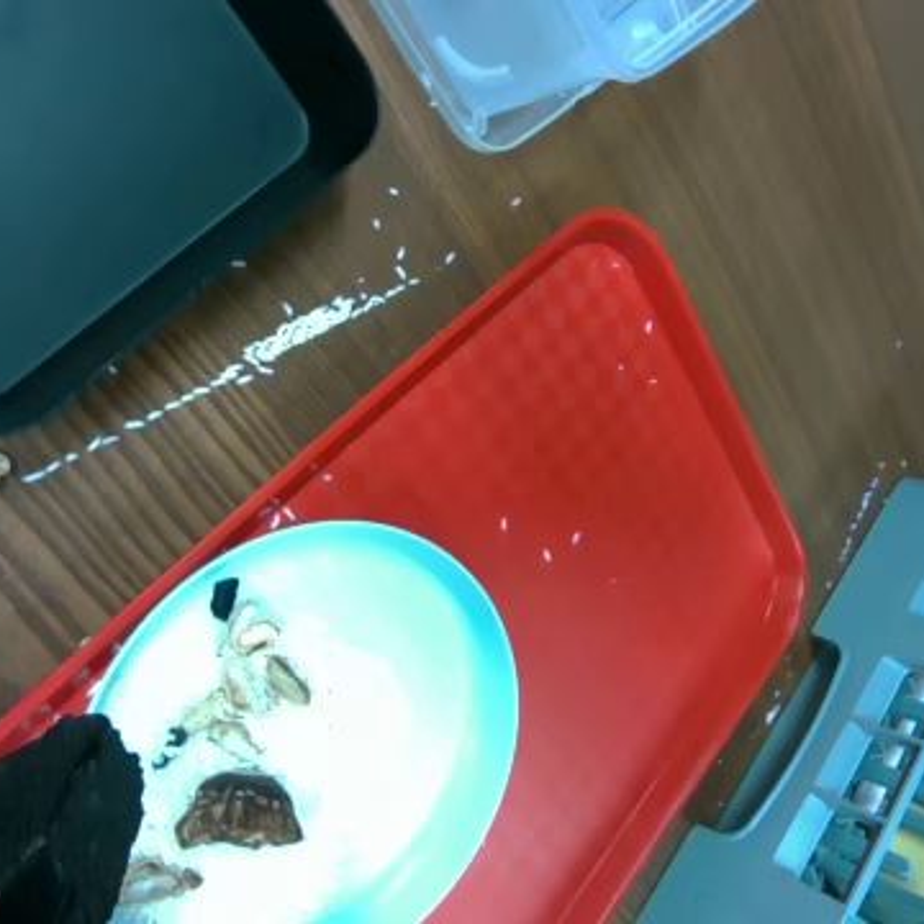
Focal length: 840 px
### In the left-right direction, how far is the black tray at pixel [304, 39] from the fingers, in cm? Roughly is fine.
Left: 8 cm.

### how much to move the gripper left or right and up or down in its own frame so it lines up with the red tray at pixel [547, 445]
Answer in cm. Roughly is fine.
Right: 1 cm and down: 10 cm.

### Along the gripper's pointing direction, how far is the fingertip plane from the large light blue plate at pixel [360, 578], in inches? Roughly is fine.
8 in.

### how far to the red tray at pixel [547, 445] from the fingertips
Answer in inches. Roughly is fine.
12 in.

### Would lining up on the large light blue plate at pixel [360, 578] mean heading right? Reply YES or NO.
NO.

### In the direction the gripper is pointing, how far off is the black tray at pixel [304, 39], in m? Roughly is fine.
0.27 m.

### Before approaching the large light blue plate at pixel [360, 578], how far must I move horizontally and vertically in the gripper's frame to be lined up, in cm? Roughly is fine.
Left: 7 cm and down: 12 cm.

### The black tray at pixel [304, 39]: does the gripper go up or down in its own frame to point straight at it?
Up.

